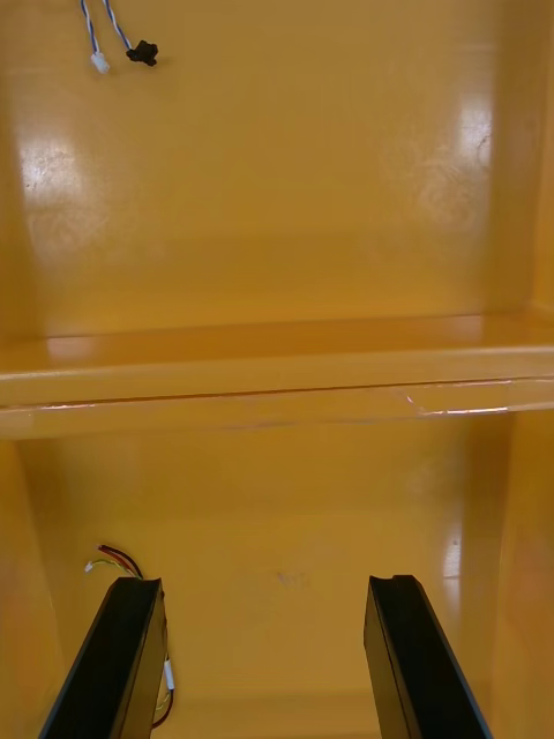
Report the point-to-point distance between the point at (x=251, y=543) and the point at (x=502, y=86). [cm] Answer: About 30 cm.
What's the length of the vector from the point at (x=357, y=461) to the point at (x=23, y=230) (cm)? Answer: About 23 cm.
Give me the range from the camera to the point at (x=502, y=86). [cm] Answer: About 23 cm.
Camera-to-point at (x=251, y=543) range (cm)? Answer: About 29 cm.
Depth estimate for the point at (x=357, y=461), please. [cm] Answer: About 28 cm.
